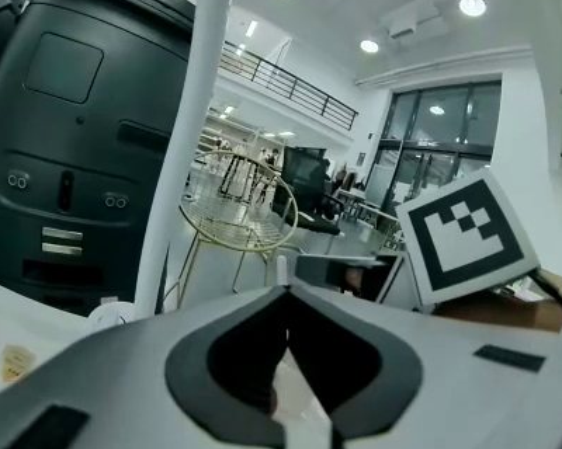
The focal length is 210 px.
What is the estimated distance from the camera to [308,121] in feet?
18.27

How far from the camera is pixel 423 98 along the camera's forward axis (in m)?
4.31

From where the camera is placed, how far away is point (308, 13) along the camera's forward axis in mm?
3560

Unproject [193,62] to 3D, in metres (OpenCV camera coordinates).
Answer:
(-0.043, -0.076, 0.079)

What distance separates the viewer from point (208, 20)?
6.4 centimetres

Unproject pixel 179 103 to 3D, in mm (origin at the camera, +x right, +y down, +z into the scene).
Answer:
(-251, -285, 430)

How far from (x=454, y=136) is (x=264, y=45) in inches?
210.41

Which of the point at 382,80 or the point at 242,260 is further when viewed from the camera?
the point at 382,80

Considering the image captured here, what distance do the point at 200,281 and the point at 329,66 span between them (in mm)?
6594

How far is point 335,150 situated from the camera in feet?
21.16

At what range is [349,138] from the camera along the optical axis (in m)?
6.08

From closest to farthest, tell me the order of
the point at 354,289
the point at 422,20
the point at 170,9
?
1. the point at 354,289
2. the point at 170,9
3. the point at 422,20

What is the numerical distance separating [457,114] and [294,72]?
438.4cm

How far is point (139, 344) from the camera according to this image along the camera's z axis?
60 millimetres

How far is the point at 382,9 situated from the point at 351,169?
4.28m

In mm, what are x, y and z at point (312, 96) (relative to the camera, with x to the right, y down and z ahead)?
(918, -3691, 5353)

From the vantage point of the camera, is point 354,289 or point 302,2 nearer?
point 354,289

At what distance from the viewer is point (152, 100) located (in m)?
0.38

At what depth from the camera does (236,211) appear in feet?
9.93

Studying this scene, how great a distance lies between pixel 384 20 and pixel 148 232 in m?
5.95

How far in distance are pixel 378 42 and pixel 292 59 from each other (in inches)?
93.75

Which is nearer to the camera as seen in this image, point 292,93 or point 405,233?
point 405,233

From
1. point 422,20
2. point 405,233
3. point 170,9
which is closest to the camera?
point 405,233
